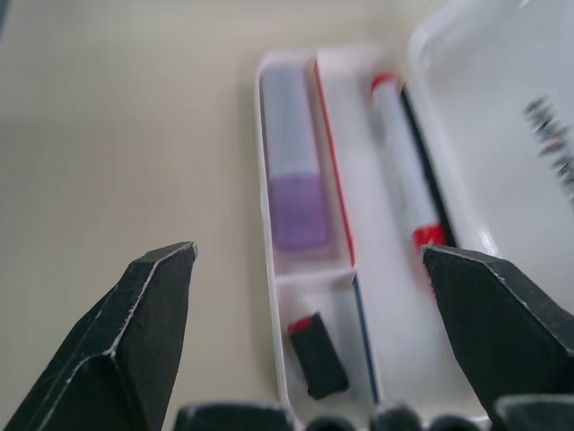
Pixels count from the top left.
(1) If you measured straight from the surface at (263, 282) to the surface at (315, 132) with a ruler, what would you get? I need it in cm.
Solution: approx 8.8 cm
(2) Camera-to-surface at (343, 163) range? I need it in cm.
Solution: Roughly 19.0 cm from the viewpoint.
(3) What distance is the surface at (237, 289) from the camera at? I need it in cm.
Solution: Approximately 16.4 cm.
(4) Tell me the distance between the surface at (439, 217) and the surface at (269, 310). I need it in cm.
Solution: Close to 8.9 cm.
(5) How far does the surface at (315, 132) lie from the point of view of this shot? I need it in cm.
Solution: I'd estimate 19.8 cm.
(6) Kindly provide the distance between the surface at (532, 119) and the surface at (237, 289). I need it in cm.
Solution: Close to 14.9 cm.
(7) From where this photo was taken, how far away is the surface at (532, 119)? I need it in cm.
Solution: Maybe 15.1 cm.
